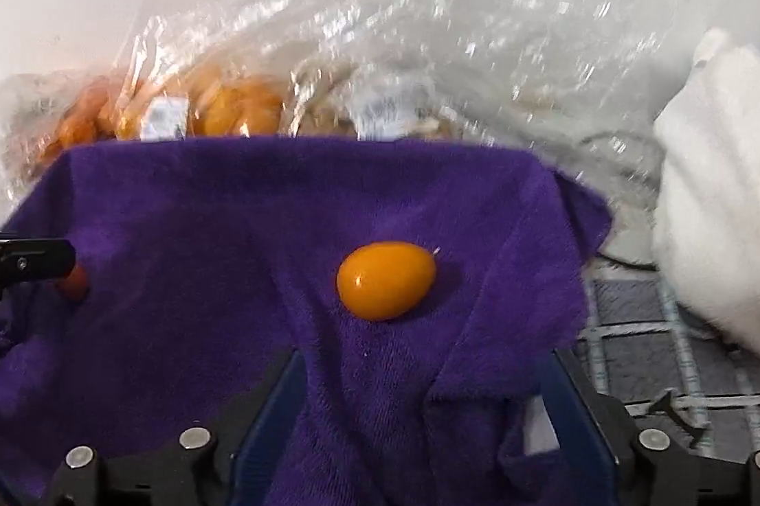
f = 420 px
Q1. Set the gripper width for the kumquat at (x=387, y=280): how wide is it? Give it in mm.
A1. 41 mm, roughly.

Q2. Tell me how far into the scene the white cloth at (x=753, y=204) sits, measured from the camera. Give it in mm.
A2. Looks like 149 mm.

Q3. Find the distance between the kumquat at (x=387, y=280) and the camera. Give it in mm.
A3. 168 mm from the camera.

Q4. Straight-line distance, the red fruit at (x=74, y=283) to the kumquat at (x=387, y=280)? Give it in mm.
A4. I'd say 173 mm.

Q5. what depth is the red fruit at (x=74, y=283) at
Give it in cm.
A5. That's 17 cm.

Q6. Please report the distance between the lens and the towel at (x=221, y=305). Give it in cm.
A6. 18 cm.

